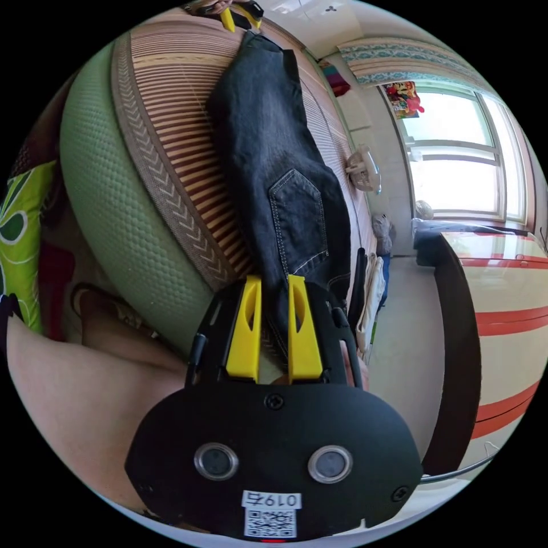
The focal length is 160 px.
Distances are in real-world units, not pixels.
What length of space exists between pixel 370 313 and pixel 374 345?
1149 mm

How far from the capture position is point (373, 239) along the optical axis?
1696 mm

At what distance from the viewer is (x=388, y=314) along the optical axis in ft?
5.437

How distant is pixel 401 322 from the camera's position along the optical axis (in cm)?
147.9

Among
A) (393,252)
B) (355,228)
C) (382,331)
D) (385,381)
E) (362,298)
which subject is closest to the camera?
(362,298)

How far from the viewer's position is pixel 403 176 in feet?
4.765

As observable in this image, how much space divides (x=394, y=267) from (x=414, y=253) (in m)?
0.441

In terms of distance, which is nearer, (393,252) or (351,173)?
(351,173)

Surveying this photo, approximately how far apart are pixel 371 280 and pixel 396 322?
124.8cm

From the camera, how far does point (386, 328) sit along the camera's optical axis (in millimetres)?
1548

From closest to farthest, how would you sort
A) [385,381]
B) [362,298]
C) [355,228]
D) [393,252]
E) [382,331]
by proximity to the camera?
1. [362,298]
2. [355,228]
3. [385,381]
4. [382,331]
5. [393,252]

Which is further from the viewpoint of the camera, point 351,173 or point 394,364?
point 394,364

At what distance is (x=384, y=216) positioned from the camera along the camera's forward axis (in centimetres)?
188.0

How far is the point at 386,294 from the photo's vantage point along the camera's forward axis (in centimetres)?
160.4

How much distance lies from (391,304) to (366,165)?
1653mm

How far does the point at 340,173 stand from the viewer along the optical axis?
0.748 meters

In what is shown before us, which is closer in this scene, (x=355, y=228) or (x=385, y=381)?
(x=355, y=228)

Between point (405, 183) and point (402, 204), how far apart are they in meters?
0.308

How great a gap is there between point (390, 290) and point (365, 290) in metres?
1.564

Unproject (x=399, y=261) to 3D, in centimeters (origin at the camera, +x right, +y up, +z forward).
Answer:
(200.0, 25.6, 213.4)

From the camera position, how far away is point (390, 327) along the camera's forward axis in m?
1.526

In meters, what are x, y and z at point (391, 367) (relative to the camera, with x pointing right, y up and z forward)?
(1.147, -0.902, 1.190)

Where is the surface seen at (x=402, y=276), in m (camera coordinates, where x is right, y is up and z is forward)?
(1.844, 0.006, 1.910)
